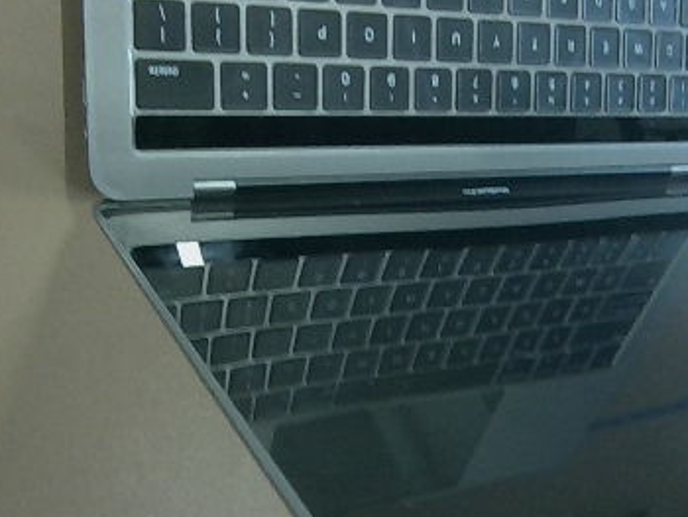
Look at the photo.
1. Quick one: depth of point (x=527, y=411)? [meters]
0.228 m
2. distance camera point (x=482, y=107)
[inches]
13.8 in
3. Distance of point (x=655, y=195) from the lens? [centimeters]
39.3 cm
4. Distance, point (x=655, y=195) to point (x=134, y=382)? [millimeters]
231 mm
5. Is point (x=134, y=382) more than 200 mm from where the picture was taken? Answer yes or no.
yes
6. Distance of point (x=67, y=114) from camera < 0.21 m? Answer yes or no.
no
